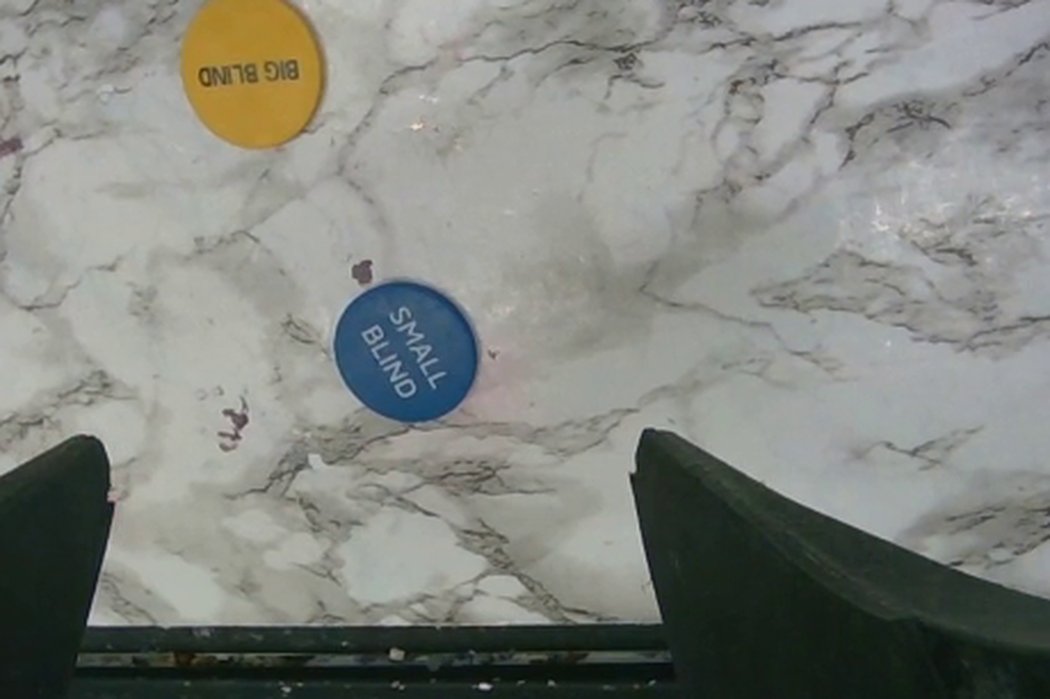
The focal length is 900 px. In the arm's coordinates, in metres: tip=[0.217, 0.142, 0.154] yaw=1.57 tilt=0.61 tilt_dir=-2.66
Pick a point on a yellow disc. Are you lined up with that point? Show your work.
Yellow disc: pixel (249, 53)
Going straight down, the gripper lands at: (533, 256)
Gap right in the picture ≈ -0.088 m
Gap up in the picture ≈ 0.061 m
Picture right, in the arm's axes = (cos(yaw), sin(yaw)) = (cos(1.57), sin(1.57)) = (0.001, 1.000)
Picture up, in the arm's axes = (-sin(yaw), cos(yaw)) = (-1.000, 0.001)
Move = gap right · picture right + gap up · picture up = -0.088 · (0.001, 1.000) + 0.061 · (-1.000, 0.001) = (-0.061, -0.088) m
Goal = tip + move = (0.217, 0.142) + (-0.061, -0.088) = (0.156, 0.054) m
Distance to move = √((-0.061)² + (-0.088)²) = 0.107 m
Lined up (within 0.02 m)? 0.107 ≥ 0.02, so no
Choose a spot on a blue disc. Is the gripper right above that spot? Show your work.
Blue disc: pixel (407, 350)
Going straight down, the gripper lands at: (533, 256)
Gap right in the picture ≈ -0.040 m
Gap up in the picture ≈ -0.034 m
Picture right, in the arm's axes = (cos(yaw), sin(yaw)) = (cos(1.57), sin(1.57)) = (0.001, 1.000)
Picture up, in the arm's axes = (-sin(yaw), cos(yaw)) = (-1.000, 0.001)
Move = gap right · picture right + gap up · picture up = -0.040 · (0.001, 1.000) + (-0.034) · (-1.000, 0.001) = (0.034, -0.040) m
Goal = tip + move = (0.217, 0.142) + (0.034, -0.040) = (0.251, 0.102) m
Distance to move = √(0.034² + (-0.040)²) = 0.052 m
Lined up (within 0.02 m)? 0.052 ≥ 0.02, so no
